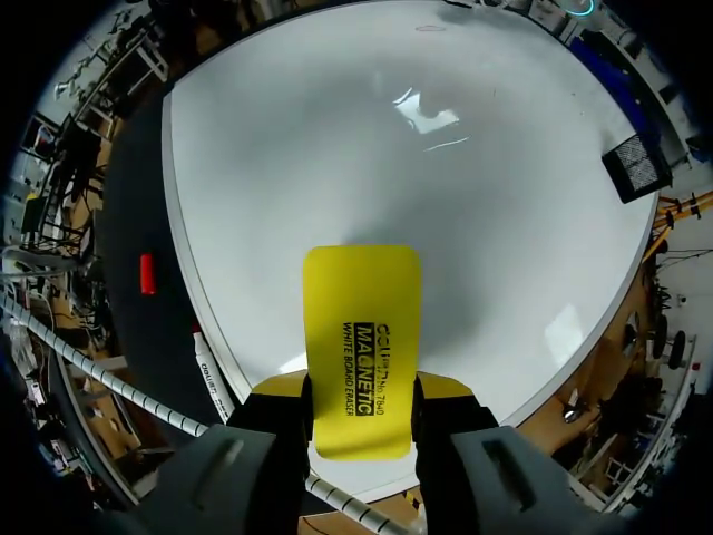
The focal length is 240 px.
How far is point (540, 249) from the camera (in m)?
0.149
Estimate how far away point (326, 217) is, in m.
0.156
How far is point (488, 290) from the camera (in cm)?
14.8
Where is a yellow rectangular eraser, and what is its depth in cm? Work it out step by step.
Pixel: (360, 289)
Edges: (306, 352), (417, 352)
Apparent size = 417 - 306 = 111 px
True size ≈ 4.4 cm
Depth = focal length × true size / apparent size = 240 × 4.4 / 111 = 9.5 cm
